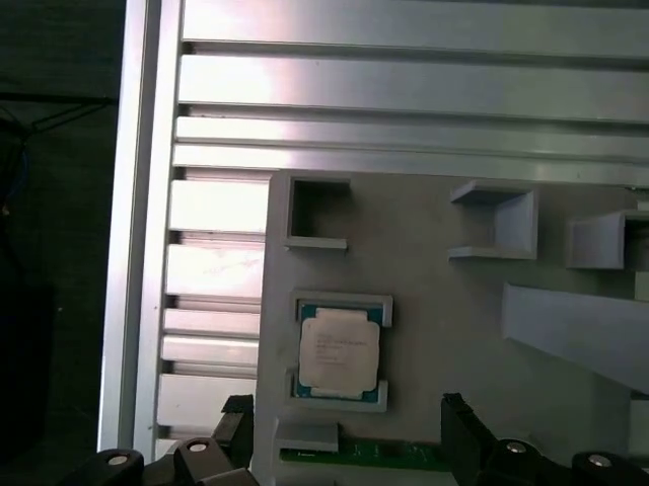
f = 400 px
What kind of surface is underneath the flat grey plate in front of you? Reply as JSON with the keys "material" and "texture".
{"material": "silvery metal", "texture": "grooved"}
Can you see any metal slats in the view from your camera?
Yes, I can.
I'd like to know which is nearer the camera: the thin green memory stick located at x=395, y=457 or point x=60, y=119. Answer in JSON.
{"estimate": "thin green memory stick located at x=395, y=457"}
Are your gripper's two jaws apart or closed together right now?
Apart
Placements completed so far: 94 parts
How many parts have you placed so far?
94 parts
